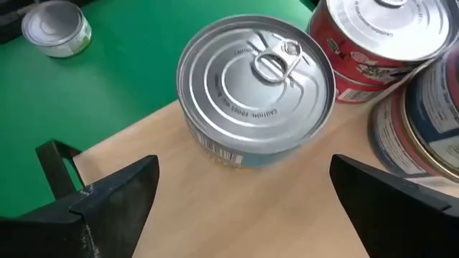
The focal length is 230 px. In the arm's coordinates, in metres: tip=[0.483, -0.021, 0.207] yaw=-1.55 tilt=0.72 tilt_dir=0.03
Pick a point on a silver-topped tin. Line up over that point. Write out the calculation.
Silver-topped tin: pixel (256, 93)
Spot straight below the gripper: (244, 187)
Error right in the picture ≈ 0.004 m
Error up in the picture ≈ 0.041 m
Picture right, in the arm's axes = (cos(yaw), sin(yaw)) = (cos(-1.55), sin(-1.55)) = (0.021, -1.000)
Picture up, in the arm's axes = (-sin(yaw), cos(yaw)) = (1.000, 0.021)
Move = error right × picture right + error up × picture up = 0.004 × (0.021, -1.000) + 0.041 × (1.000, 0.021) = (0.041, -0.003) m
New position = tip + move = (0.483, -0.021) + (0.041, -0.003) = (0.524, -0.024) m
Distance to move = √(0.041² + (-0.003)²) = 0.041 m
Already lined up (within 0.02 m)? 0.041 ≥ 0.02, so no
